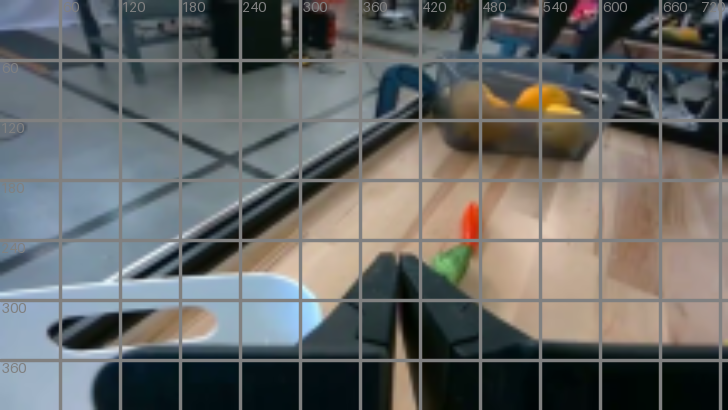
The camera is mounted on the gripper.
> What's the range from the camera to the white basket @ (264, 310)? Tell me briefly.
About 0.5 feet.
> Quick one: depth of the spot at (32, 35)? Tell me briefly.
Around 12.0 feet.
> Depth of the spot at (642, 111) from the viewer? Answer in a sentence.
It's roughly 1.9 feet from the lens.
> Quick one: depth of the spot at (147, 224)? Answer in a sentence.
Its depth is about 5.1 feet.
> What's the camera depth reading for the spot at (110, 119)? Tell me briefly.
Around 7.7 feet.
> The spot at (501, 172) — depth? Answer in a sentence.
That's 1.3 feet.
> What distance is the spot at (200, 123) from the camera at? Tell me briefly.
Looks like 8.0 feet.
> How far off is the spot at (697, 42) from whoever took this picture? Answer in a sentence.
It's about 4.2 feet away.
